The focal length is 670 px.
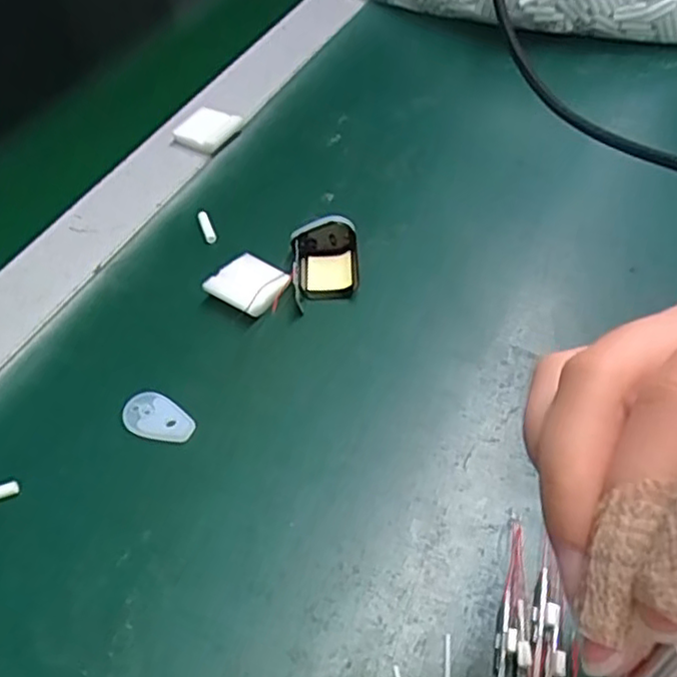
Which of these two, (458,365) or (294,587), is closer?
(294,587)

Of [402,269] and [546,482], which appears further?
[402,269]

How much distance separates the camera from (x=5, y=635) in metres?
0.263

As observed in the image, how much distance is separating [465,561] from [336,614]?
0.058m

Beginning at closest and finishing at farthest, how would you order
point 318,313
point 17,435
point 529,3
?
point 17,435
point 318,313
point 529,3

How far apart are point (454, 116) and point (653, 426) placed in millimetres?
383

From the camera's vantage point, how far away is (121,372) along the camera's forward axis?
1.101 ft

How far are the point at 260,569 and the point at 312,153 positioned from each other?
0.272 m

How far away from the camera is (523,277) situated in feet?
1.231

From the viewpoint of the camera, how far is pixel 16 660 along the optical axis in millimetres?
257

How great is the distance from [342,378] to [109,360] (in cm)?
11.8

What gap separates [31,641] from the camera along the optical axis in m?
0.262

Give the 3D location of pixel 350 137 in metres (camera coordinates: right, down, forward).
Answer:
(0.008, -0.135, 0.449)

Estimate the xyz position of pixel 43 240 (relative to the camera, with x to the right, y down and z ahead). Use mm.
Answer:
(-174, -58, 394)

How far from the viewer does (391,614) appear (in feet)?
0.875

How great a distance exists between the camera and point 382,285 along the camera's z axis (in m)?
0.368

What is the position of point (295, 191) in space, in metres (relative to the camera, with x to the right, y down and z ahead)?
(-0.027, -0.092, 0.420)

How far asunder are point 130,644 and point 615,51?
0.522 metres

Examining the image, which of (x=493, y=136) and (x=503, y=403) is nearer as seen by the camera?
(x=503, y=403)

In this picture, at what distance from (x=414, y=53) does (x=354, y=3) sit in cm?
8.6

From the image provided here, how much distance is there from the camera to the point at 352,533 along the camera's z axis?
28.6cm

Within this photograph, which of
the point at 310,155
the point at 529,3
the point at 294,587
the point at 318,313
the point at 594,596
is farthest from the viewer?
the point at 529,3

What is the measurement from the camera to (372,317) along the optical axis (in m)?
0.357
